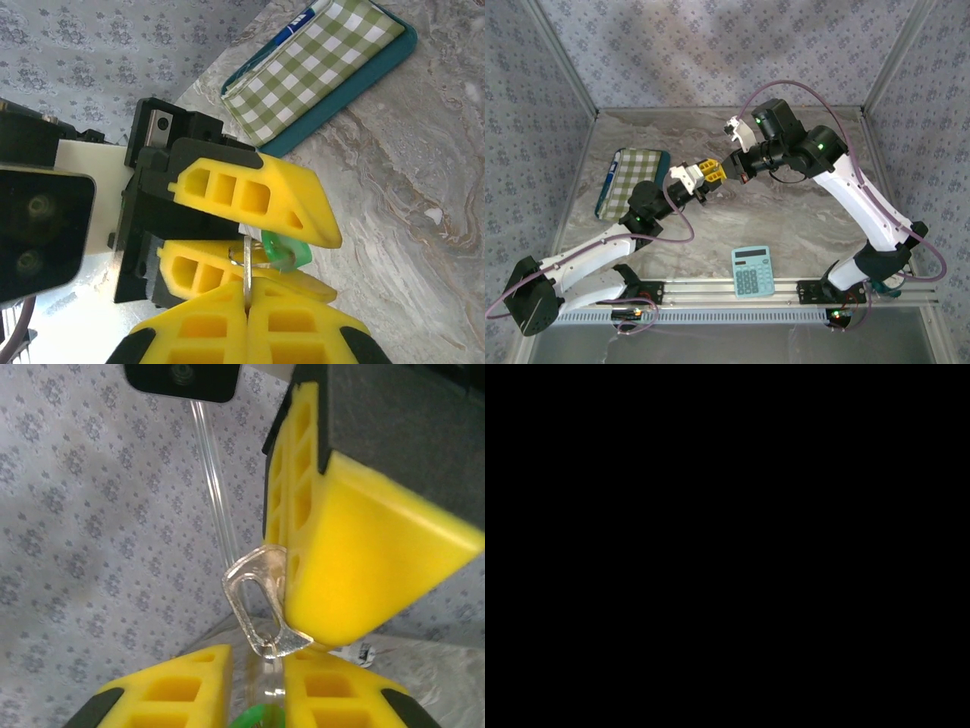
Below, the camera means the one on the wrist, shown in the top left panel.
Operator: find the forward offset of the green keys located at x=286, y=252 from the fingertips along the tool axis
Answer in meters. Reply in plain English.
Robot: To be level with the green keys located at x=286, y=252, the gripper must still advance 0.022 m.
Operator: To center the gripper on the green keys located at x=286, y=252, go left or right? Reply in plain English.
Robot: To reach the green keys located at x=286, y=252, the hand has to go right.
